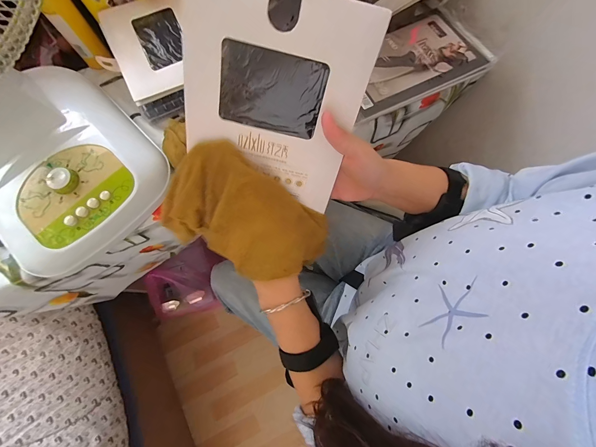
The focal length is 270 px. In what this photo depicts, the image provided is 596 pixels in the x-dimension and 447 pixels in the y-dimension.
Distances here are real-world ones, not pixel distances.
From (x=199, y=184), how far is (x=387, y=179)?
20.7 cm

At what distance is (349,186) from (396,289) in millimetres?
123

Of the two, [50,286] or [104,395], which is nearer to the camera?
[50,286]

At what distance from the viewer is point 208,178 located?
0.28 m

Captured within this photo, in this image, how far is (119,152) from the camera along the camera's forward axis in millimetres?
404

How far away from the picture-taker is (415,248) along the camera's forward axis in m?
0.30

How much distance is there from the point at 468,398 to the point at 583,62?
1.833 feet

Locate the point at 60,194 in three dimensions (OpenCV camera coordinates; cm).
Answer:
(-33.5, -4.0, 38.0)

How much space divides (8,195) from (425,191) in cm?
56.6

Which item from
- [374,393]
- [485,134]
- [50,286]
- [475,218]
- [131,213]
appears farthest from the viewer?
[485,134]

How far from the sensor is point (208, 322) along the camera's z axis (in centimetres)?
110.9

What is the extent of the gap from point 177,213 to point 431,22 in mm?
534

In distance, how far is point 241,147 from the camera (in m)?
0.28

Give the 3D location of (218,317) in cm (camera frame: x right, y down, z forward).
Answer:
(-33.3, 39.1, 112.0)

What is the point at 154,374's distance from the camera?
102.7 centimetres

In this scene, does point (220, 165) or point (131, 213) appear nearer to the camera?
point (220, 165)

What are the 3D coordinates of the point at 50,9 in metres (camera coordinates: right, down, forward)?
(-0.383, -0.332, 0.418)

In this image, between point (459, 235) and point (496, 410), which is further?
point (459, 235)

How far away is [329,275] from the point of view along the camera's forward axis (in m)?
0.66

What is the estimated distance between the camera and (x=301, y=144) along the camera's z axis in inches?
10.62

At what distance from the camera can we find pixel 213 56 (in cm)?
23.2

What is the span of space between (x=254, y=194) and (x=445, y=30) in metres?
0.47

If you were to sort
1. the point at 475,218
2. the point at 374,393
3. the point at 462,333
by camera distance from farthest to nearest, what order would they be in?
the point at 475,218 > the point at 374,393 > the point at 462,333
